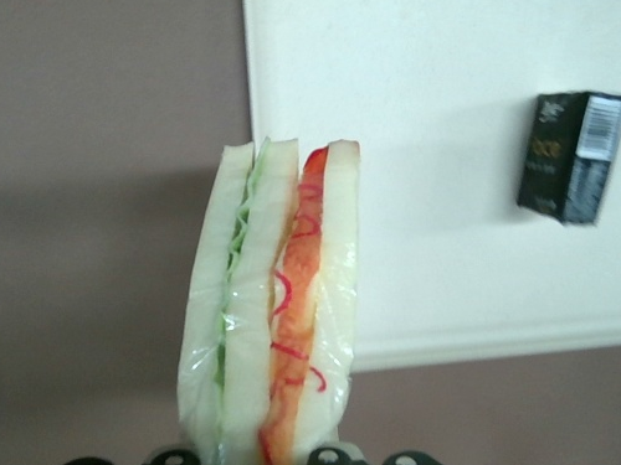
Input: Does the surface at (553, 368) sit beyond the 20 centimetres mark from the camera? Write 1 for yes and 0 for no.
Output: 1
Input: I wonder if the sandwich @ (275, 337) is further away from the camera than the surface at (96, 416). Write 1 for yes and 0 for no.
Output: 0
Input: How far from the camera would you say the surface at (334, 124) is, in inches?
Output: roughly 11.7 inches
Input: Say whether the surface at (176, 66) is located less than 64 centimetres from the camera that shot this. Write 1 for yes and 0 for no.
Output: 1
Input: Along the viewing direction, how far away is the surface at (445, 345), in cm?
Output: roughly 33.9 centimetres
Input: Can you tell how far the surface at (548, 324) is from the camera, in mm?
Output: roughly 344 millimetres
